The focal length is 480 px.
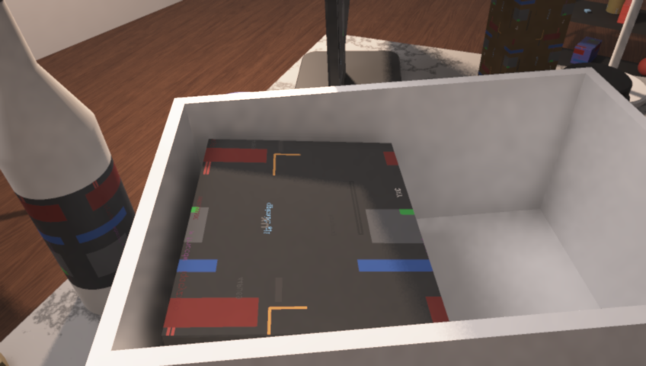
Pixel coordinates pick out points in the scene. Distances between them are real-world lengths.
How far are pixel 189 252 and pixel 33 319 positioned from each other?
24.7cm

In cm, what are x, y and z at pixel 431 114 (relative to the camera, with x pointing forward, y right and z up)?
(44.6, 10.1, 6.4)

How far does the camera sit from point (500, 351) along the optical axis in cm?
24.4

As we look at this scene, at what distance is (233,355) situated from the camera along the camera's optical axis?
23.3cm

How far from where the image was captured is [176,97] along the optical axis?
204.1cm

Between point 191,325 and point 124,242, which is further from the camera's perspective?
point 124,242

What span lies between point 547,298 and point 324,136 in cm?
25.7

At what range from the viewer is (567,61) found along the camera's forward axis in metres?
2.092

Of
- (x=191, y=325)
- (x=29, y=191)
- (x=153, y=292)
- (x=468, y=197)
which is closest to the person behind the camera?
(x=191, y=325)

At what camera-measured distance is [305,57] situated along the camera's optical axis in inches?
33.08

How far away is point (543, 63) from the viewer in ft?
2.091

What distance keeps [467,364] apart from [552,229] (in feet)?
1.034

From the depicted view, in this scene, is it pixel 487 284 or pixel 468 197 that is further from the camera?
pixel 468 197

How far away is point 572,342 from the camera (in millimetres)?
243

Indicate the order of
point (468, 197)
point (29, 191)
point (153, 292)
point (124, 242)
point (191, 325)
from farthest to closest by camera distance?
1. point (468, 197)
2. point (124, 242)
3. point (29, 191)
4. point (153, 292)
5. point (191, 325)

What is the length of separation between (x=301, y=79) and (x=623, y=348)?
618 millimetres

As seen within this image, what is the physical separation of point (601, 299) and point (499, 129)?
0.179m

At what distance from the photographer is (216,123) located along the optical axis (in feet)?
1.431

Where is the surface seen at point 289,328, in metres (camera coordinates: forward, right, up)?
(0.278, -0.020, -0.085)

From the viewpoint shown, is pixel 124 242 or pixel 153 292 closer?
pixel 153 292

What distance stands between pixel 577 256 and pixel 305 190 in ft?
0.931

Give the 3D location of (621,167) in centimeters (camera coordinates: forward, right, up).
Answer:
(39.1, 24.4, 1.3)

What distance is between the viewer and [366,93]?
16.81 inches
